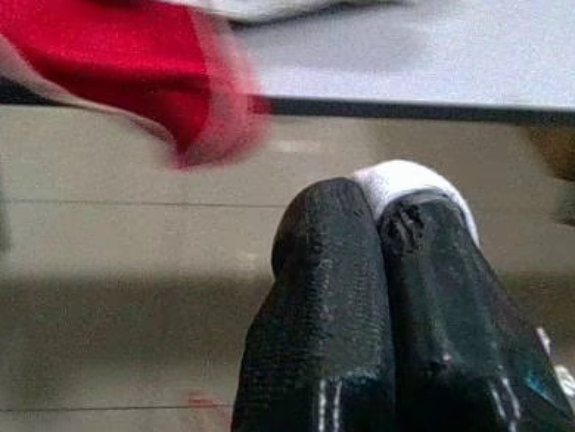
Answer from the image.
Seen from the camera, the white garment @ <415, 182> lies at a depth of 8.8 cm.
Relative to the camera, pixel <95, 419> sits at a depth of 97.2 cm.
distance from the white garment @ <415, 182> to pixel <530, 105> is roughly 39.0 cm
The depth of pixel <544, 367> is 6.2 cm.
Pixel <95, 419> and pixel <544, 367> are 101.1 cm apart.
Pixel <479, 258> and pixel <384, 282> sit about 1.3 cm from each other.
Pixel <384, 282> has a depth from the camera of 7.1 cm.
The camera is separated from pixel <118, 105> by 33.8 cm.
